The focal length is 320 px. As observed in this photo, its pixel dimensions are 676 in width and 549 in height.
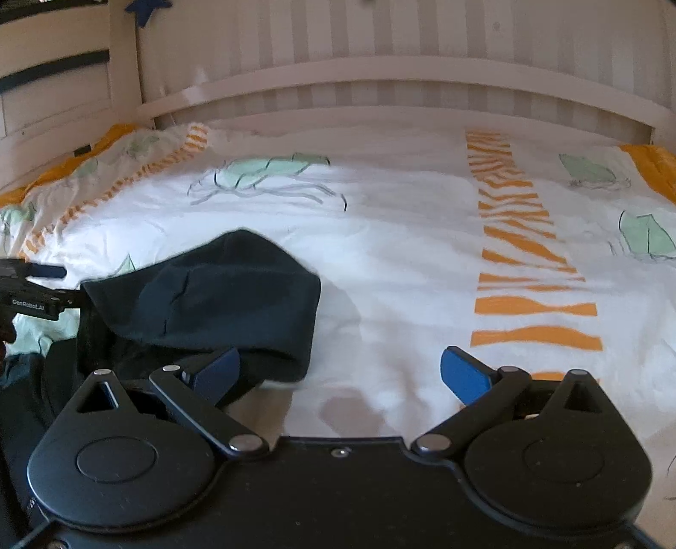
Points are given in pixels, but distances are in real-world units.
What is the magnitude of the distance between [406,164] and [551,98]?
498 millimetres

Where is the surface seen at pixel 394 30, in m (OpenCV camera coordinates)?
(0.142, -0.632, 0.637)

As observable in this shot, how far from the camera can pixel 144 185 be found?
63.1 centimetres

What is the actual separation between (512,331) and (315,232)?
19.6 centimetres

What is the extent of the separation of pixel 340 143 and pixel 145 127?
2.952 ft

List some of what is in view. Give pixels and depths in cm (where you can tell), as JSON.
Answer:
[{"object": "blue star", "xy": [147, 7]}, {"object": "dark garment", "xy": [218, 294]}, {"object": "white bedsheet", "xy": [401, 252], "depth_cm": 27.2}, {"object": "slatted headboard", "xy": [380, 68], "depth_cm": 68.8}]

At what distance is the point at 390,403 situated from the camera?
0.163 m

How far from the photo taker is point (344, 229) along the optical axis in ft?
0.978

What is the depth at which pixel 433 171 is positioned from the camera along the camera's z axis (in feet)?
1.594

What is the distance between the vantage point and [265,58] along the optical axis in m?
0.791

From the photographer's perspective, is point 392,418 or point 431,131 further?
point 431,131

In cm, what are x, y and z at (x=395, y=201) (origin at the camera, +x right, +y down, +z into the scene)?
(7.0, -9.1, 38.5)

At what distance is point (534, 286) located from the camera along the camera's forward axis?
0.706ft

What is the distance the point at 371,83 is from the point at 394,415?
0.831m

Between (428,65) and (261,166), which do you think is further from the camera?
(428,65)

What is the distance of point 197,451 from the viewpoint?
0.051 m

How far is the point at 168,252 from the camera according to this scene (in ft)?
1.069

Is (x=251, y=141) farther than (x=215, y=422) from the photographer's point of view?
Yes
